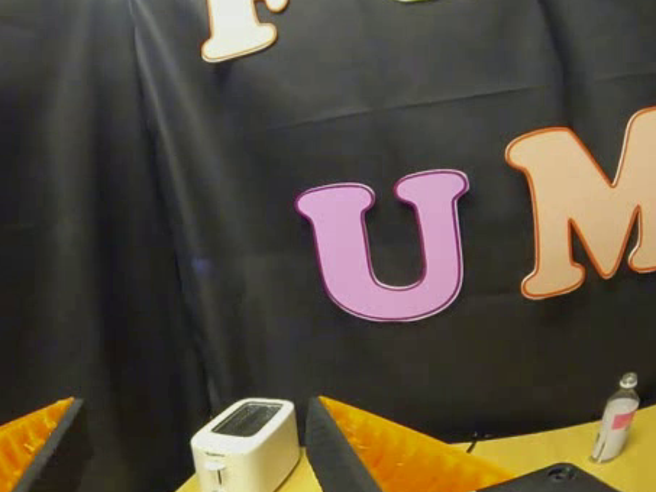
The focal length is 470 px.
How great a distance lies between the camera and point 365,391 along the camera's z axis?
2.935 ft

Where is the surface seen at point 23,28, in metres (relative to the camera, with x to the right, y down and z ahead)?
(-0.464, -0.394, 0.539)

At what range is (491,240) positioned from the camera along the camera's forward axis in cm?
75.4

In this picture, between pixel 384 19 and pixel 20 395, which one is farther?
pixel 384 19

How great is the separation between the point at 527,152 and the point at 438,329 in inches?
14.67

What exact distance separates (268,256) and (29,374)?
1.649 ft

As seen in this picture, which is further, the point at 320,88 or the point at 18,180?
the point at 320,88

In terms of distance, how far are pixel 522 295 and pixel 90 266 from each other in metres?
0.72

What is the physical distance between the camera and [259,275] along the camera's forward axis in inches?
35.64

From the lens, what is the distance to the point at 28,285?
21.05 inches

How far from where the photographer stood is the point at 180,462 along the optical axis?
83.5cm

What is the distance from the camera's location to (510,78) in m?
0.69

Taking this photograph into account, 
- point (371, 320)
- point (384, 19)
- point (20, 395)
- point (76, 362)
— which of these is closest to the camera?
point (20, 395)

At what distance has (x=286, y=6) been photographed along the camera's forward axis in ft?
2.53

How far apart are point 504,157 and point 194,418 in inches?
32.97

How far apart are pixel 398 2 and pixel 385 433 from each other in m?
0.80

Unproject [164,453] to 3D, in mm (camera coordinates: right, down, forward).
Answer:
(-285, 472, 785)

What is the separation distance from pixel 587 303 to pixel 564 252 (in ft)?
0.39

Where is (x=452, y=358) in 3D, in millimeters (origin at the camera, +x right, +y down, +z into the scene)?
(239, 234, 821)

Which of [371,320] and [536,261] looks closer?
[536,261]

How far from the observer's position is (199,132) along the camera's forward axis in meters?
0.88

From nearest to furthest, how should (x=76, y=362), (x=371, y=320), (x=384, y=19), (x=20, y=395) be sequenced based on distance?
1. (x=20, y=395)
2. (x=76, y=362)
3. (x=384, y=19)
4. (x=371, y=320)

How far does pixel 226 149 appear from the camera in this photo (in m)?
0.87
